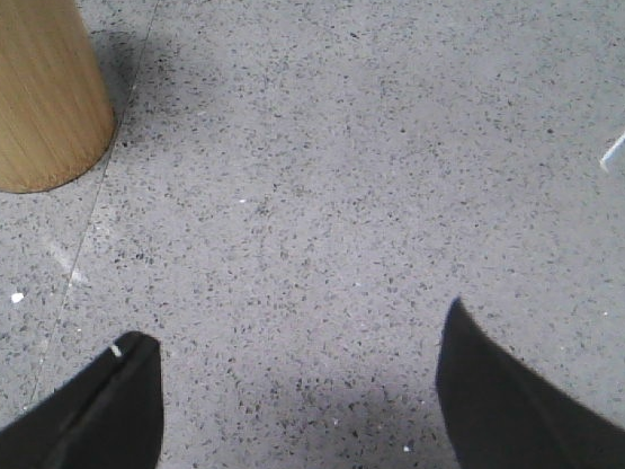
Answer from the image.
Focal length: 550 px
- Is the bamboo cup less than 8 centimetres away from the gripper tips or not?
- no
